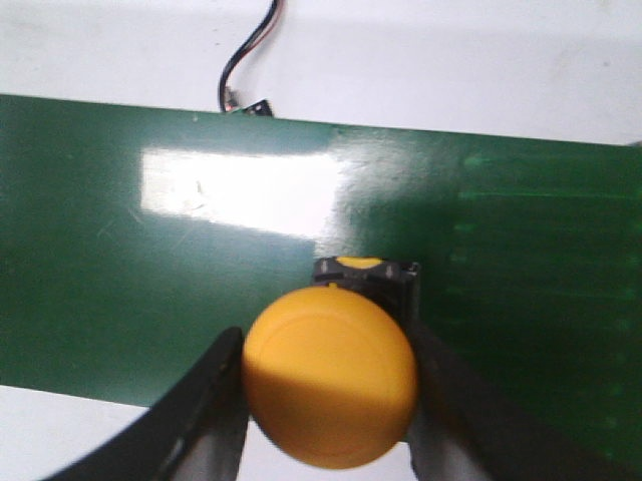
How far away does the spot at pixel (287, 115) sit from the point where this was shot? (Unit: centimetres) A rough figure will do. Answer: 31
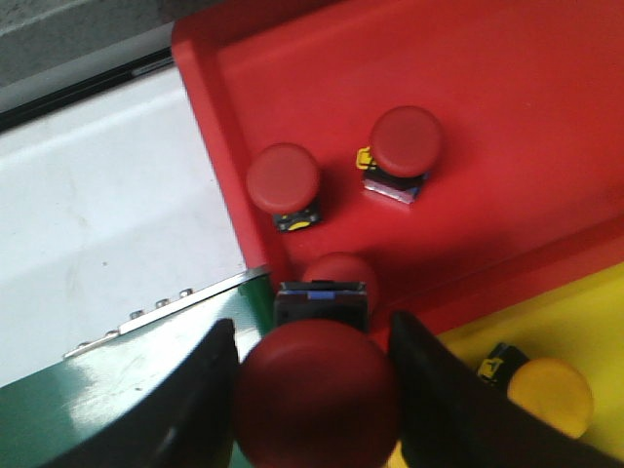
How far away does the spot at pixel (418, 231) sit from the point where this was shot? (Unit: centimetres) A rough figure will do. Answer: 31
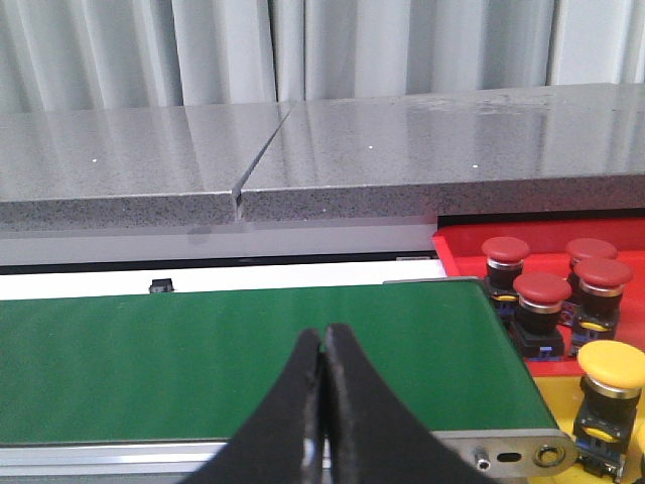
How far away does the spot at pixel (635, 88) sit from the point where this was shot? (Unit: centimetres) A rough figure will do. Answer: 99
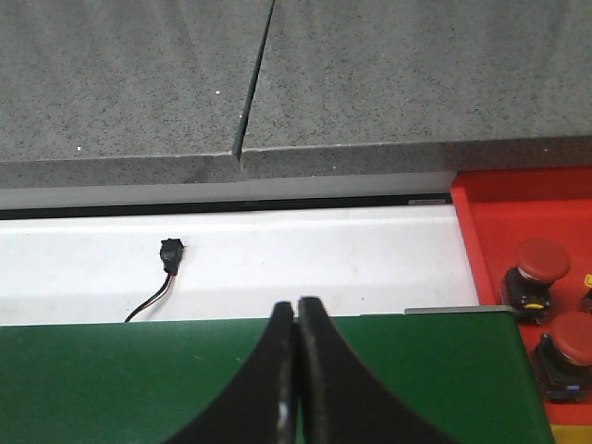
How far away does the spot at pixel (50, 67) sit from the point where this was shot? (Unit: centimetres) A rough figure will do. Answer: 61
